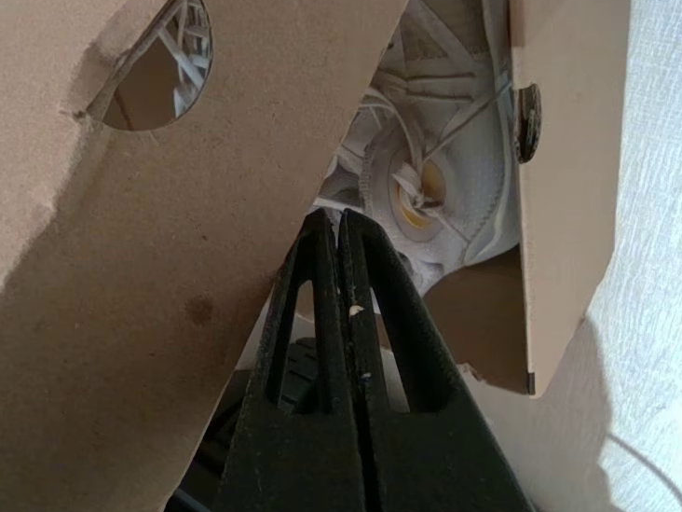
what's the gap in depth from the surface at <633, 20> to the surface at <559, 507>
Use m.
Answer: Taking the surface at <633, 20> as the reference, the surface at <559, 507> is farther away by 0.341 metres.
